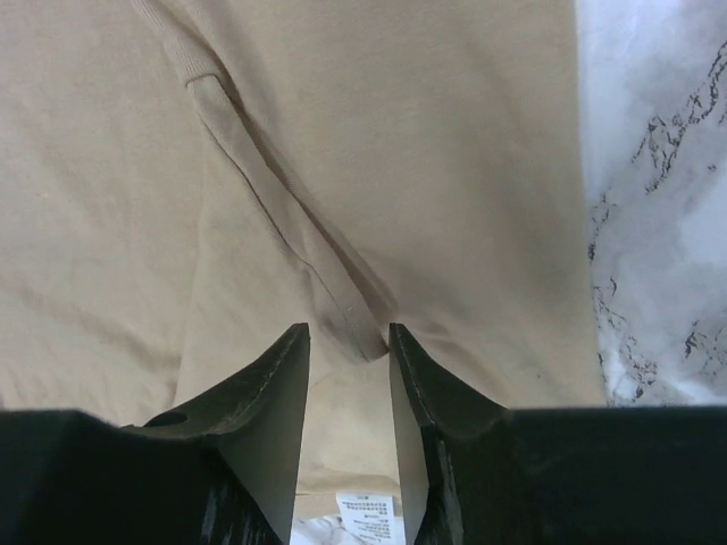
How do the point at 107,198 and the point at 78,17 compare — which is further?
the point at 107,198

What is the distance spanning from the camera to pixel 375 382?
193 millimetres

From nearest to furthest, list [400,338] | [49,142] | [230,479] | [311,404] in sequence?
[230,479] < [400,338] < [49,142] < [311,404]

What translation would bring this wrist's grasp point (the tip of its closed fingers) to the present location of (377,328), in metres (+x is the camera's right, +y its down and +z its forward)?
(0.010, 0.001, 0.026)

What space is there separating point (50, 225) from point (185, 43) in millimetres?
101

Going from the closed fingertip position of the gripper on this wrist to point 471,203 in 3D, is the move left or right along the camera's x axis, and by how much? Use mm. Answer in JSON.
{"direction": "right", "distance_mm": 40}

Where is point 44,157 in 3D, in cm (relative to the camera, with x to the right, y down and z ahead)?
(-11.7, -4.3, 16.0)

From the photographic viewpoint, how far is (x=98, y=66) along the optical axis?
13.9 cm

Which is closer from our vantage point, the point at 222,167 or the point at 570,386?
the point at 222,167

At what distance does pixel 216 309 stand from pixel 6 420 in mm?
151

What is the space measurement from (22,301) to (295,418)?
0.527 feet

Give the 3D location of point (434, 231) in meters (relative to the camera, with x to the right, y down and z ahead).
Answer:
(0.023, -0.015, 0.151)

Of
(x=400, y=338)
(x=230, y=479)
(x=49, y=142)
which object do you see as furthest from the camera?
(x=49, y=142)

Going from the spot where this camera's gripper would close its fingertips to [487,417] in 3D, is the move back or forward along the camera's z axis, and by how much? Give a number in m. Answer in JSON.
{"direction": "back", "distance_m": 0.074}

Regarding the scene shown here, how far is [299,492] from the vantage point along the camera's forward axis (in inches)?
10.03

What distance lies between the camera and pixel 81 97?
0.146 m

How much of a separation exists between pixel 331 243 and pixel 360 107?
0.048m

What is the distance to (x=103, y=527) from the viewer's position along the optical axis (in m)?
0.043

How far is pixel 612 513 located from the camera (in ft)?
0.097

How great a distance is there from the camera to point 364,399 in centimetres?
20.1

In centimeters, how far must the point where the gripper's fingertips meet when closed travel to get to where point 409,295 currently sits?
3.1

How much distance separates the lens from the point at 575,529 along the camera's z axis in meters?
0.030

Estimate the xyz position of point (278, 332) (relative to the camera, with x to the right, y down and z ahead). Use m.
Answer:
(-0.036, 0.023, 0.182)

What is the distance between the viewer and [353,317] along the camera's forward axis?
0.559 feet

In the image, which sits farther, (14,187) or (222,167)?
(14,187)

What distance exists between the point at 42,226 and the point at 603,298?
0.712 feet
